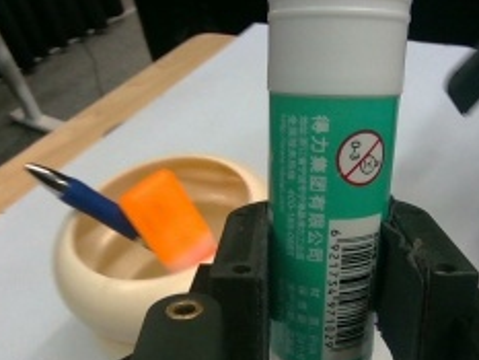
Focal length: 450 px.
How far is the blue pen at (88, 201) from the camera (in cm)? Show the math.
Actual span ≈ 5.2 cm
Opposite edges: (28, 165), (137, 230)
Span in pixels = √((137 − 28)² + (230 − 165)²) = 127 px
Distance from the camera = focal length × actual span / span in pixels = 450 × 5.2 / 127 = 18.4 cm
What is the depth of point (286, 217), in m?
0.09
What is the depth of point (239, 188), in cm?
21.8
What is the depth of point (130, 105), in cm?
51.1
